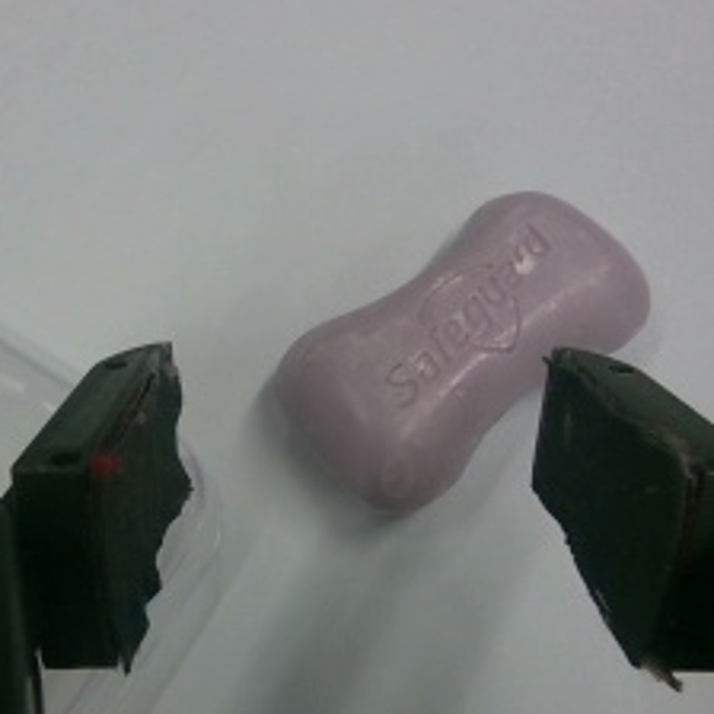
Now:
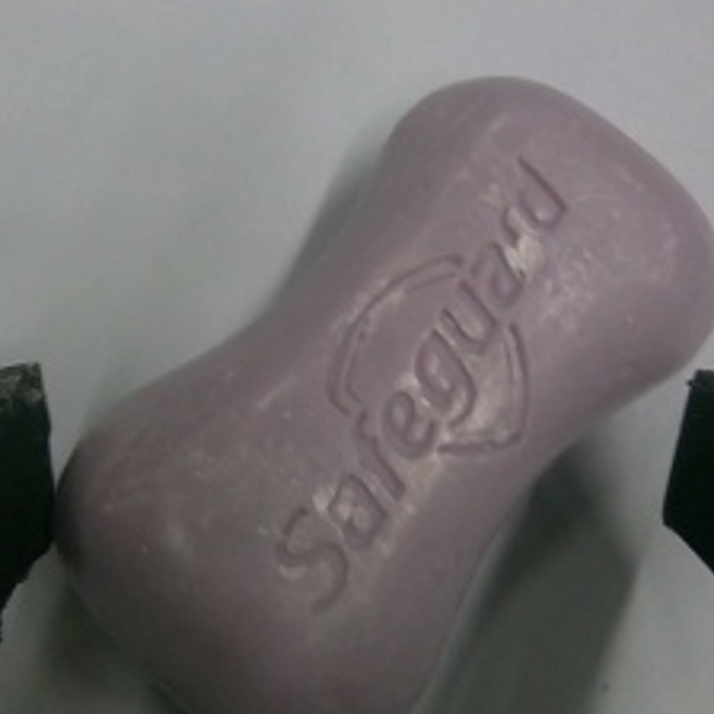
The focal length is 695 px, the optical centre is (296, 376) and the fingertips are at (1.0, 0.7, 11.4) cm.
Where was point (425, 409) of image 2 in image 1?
[465, 329]
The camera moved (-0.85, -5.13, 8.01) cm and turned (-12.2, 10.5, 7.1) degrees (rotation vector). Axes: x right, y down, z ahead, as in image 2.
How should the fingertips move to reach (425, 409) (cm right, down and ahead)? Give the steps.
In image 1: (465, 329)
Lens distortion: small
Corrected for the turn = (465, 329) rotated by (12.2, -10.5, -7.1) degrees = (322, 166)
Parallax in y = 166 − 409 = -243 px
Pixels from centre = 166 − 376 = -210 px
Depth = (focal length × move down − pixels from centre × move ahead) / parallax = (695 × (-5.13) − (-210) × 8.01) / (-243) = (-3565.35 − (-1682.1)) / (-243) = -1883.25 / (-243) = 7.8 cm
Right of the camera = (x − centre x) × depth / focal length = (425 − 296) × 7.8 / 695 = 1.4 cm
Down from the camera = (y − centre y) × depth / focal length = (409 − 376) × 7.8 / 695 = 0.4 cm
Offset = (right, down, depth) − fingertips = (1.4, 0.4, 7.8) − (1.0, 0.7, 11.4) = (0.4, -0.3, -3.6) cm
Between the fingers? maybe
